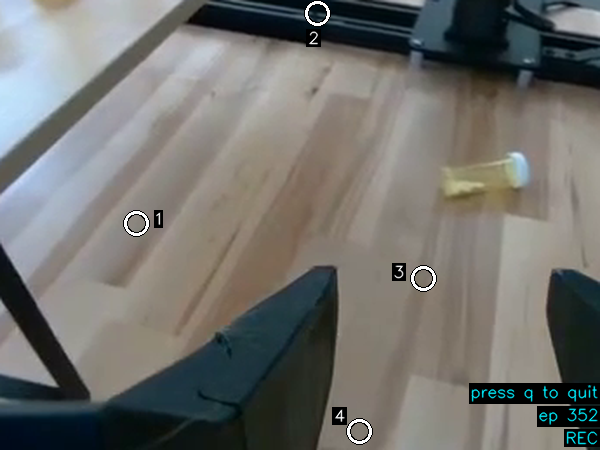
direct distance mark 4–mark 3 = 4.2 inches.
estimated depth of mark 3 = 13.7 inches.
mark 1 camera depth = 15.6 inches.
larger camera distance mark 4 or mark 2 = Mark 2.
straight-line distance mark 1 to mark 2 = 12.0 inches.
